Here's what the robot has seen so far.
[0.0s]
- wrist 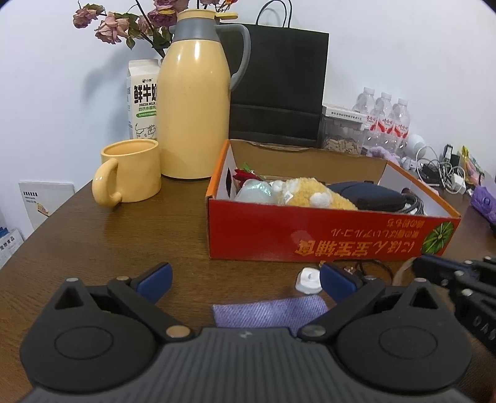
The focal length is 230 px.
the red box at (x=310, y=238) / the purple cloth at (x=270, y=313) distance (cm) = 8.4
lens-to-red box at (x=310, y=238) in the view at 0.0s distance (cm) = 21.4
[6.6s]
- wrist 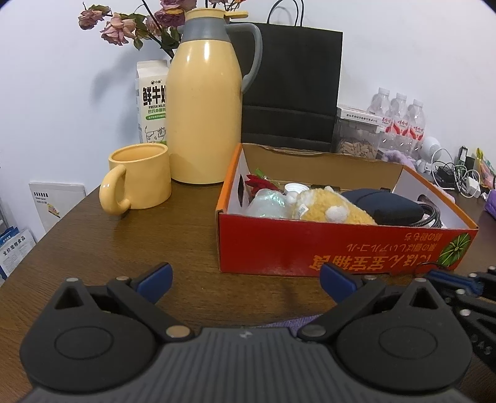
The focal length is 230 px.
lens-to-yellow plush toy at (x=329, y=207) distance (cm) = 19.2
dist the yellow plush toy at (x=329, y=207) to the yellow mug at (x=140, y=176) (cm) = 24.2
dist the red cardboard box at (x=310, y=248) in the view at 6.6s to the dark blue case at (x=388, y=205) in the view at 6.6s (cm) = 11.2
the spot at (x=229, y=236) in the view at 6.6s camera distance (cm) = 19.4
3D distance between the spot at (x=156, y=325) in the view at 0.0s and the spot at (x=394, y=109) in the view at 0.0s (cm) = 74.6
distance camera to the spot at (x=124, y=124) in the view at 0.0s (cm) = 59.9
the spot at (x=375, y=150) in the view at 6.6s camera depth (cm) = 46.9
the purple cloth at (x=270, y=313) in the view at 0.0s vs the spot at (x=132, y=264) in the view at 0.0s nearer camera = purple cloth at (x=270, y=313) in the view at 0.0s
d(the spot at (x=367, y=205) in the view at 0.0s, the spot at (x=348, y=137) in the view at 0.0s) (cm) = 32.0
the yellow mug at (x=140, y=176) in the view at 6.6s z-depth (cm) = 29.1
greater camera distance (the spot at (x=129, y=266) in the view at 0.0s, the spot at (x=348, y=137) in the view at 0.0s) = spot at (x=348, y=137) in the view at 0.0s
